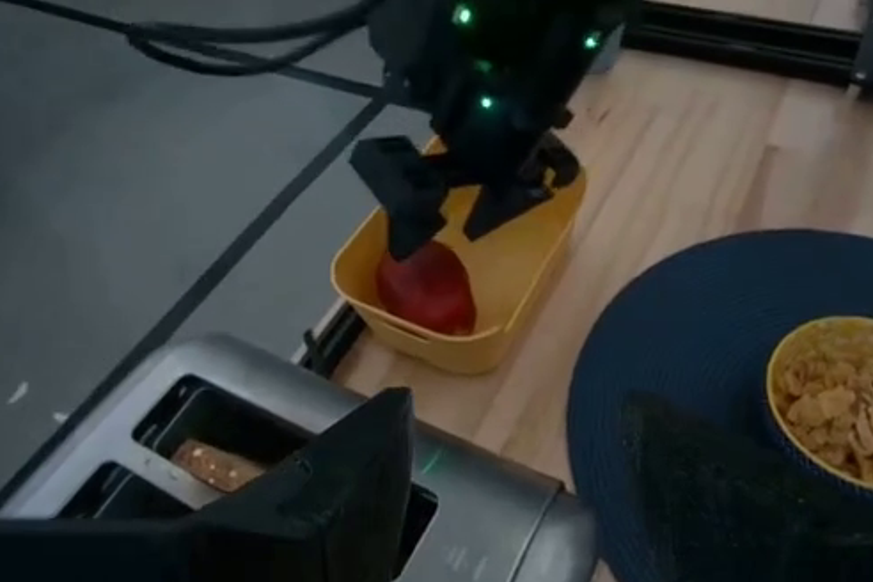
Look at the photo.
[request] Using the yellow tub at [508, 259] as the anchor, say whether the toast slice at [224, 471] is right or left of it in the image.
[reply] left
[request] To be at the toast slice at [224, 471], must the yellow tub at [508, 259] go farther from the camera or closer to it?
[reply] closer
